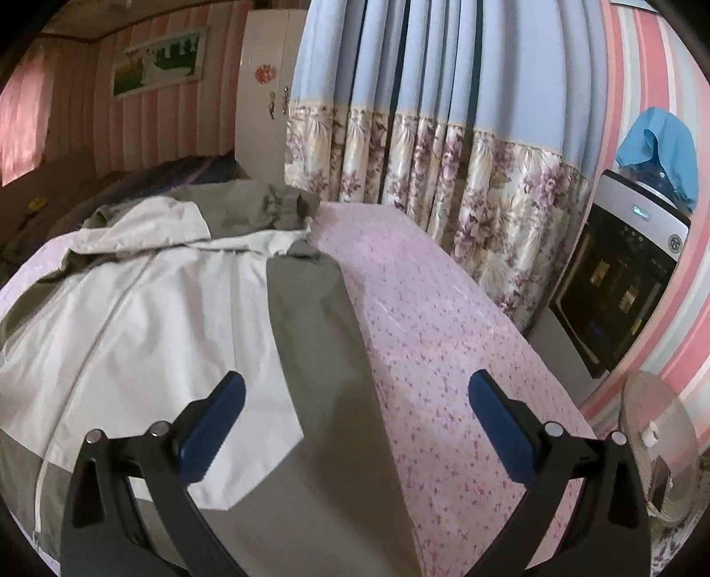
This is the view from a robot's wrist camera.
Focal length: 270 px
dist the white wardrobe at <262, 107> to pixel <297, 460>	2.679 m
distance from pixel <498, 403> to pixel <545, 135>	0.736 m
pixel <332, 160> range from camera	0.560 m
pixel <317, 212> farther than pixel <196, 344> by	0.330 m
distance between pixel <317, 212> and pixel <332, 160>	0.142 m
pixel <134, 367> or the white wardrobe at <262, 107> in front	pixel <134, 367>
